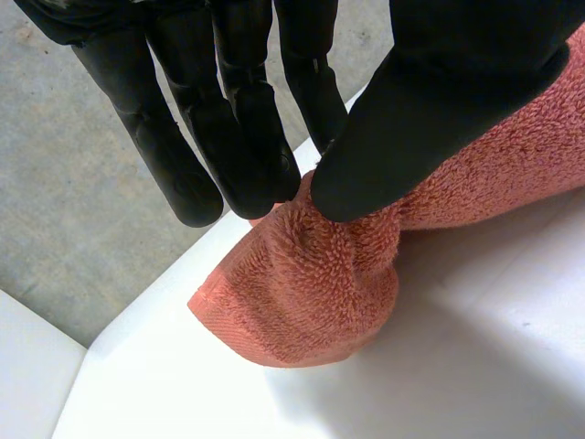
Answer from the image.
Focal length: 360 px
In the depth comparison of the point at [111, 300] and the point at [168, 354], the closer one is the point at [168, 354].
From the look of it, the point at [4, 147] is 0.550 m from the camera.
In terms of distance to the camera, between the point at [64, 159] and the point at [58, 415] the larger belongs to the point at [64, 159].
In this photo, of the point at [126, 290] and the point at [205, 269], the one closer to the camera is the point at [205, 269].
A straight line from the point at [205, 269] to the point at [58, 415] would be 0.266 m long.
